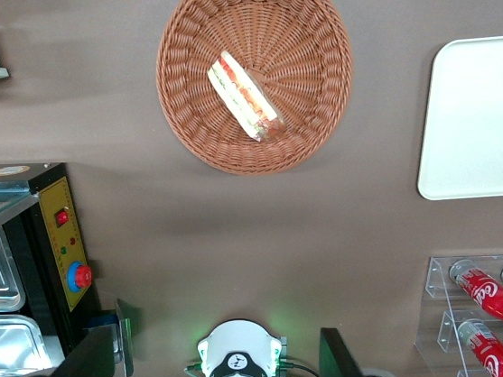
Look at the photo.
Along the hand's own axes, what displacement gets it to the sandwich at <245, 96> (inches)? Roughly is fine. Spell it out.
=> One inch to the right, seven inches up and fourteen inches forward.
